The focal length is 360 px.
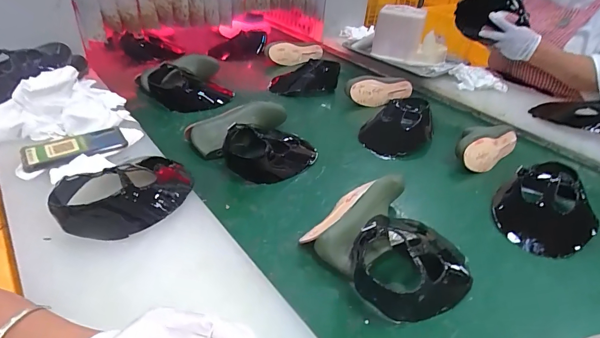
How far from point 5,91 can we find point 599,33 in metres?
1.447

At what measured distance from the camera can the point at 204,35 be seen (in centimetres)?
129.1

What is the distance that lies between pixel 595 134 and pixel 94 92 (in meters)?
1.177

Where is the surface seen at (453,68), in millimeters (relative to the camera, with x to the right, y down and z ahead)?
(455, -298, 1069)

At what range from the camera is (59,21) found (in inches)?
40.15

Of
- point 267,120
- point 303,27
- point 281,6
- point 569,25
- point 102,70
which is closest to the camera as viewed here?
point 267,120

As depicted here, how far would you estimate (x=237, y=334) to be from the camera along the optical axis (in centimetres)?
25.0

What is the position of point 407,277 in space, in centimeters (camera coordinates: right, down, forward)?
(16.0, 16.2, 54.0)

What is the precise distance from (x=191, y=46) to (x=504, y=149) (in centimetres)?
110.6

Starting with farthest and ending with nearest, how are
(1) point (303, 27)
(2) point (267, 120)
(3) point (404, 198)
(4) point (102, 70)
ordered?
(1) point (303, 27)
(4) point (102, 70)
(2) point (267, 120)
(3) point (404, 198)

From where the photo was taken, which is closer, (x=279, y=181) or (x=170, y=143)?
(x=279, y=181)

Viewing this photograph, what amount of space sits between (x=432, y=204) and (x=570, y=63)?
65.4 cm

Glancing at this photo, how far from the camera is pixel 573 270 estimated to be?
0.582 metres

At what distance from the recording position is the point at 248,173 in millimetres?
739

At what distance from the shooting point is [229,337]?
0.808ft

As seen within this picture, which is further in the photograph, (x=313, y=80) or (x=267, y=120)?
(x=313, y=80)

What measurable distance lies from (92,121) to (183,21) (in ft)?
2.050

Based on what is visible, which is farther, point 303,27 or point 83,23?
point 303,27

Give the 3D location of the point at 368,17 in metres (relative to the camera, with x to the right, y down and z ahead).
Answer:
(0.493, -1.094, 2.614)

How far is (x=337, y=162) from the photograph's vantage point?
80.0cm

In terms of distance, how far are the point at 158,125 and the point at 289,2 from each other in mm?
762

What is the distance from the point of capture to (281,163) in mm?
772

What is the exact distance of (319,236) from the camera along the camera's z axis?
561 mm
